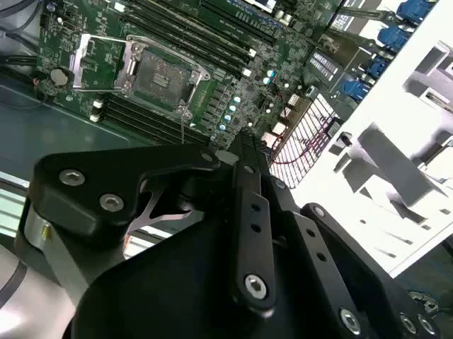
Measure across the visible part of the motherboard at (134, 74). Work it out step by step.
Actual size: about 31.7 cm
Edges: (38, 74), (301, 74)
Size in pixels = 301 - 38 = 263 px
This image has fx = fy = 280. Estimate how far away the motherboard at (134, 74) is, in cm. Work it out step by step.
Depth = focal length * actual size / size in pixels = 280 * 31.7 / 263 = 33.7 cm
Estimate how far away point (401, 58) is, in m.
0.176
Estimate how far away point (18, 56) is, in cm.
33.9
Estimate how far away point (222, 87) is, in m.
0.335
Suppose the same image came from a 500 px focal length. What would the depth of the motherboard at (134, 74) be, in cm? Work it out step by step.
Depth = focal length * actual size / size in pixels = 500 * 31.7 / 263 = 60.3 cm
